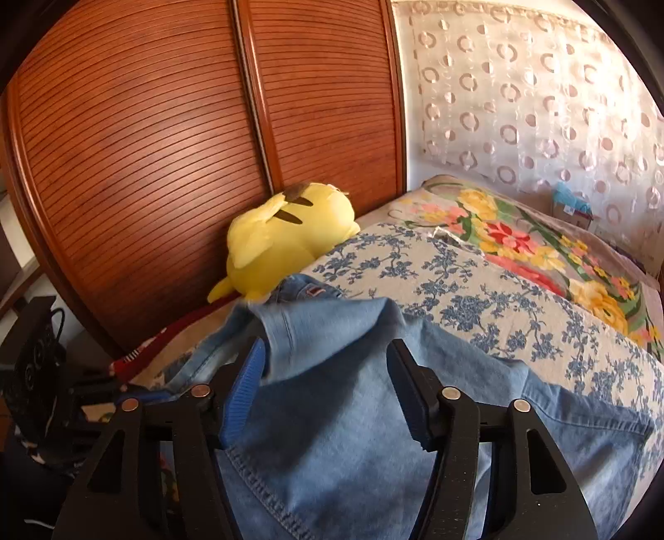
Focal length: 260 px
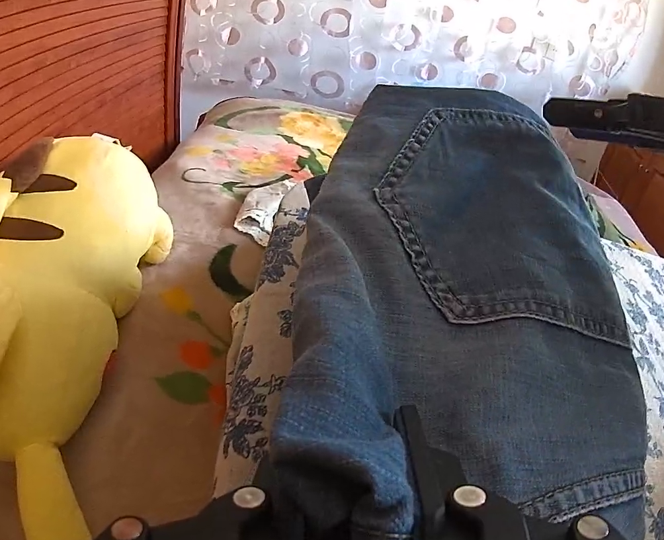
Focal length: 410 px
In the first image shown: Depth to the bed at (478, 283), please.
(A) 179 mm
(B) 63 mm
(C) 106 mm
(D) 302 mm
(D) 302 mm
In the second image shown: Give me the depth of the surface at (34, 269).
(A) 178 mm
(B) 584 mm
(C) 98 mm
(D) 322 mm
(D) 322 mm
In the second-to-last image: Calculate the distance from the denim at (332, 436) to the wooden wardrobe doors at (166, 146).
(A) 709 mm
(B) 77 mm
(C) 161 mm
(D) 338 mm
(A) 709 mm
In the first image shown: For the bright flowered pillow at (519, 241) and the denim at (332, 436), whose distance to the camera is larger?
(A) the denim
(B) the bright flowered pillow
(B) the bright flowered pillow
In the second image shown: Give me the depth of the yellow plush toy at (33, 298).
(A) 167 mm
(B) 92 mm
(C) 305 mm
(C) 305 mm
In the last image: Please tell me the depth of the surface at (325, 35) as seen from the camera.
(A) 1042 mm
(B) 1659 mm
(B) 1659 mm
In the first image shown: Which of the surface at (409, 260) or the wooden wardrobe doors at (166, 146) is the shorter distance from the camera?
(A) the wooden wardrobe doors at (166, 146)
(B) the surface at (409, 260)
(B) the surface at (409, 260)
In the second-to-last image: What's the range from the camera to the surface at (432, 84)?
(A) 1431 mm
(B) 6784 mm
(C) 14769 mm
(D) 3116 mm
(A) 1431 mm
